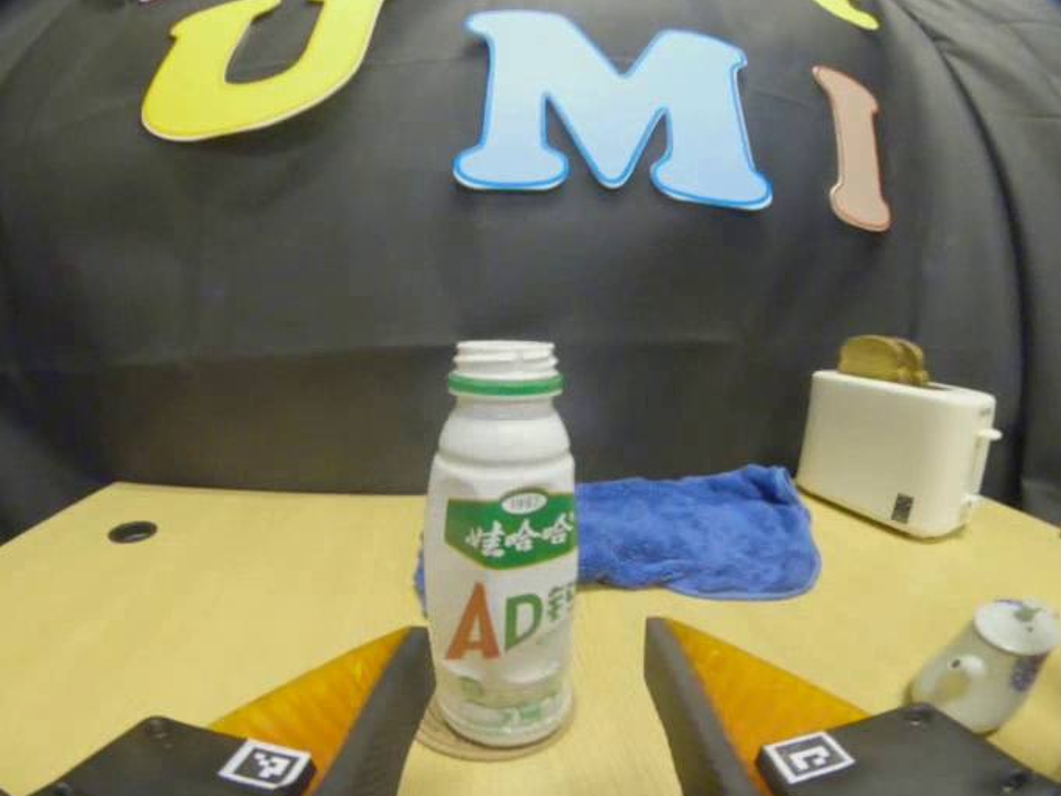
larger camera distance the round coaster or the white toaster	The white toaster
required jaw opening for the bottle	5.7 centimeters
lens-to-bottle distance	16.8 centimeters
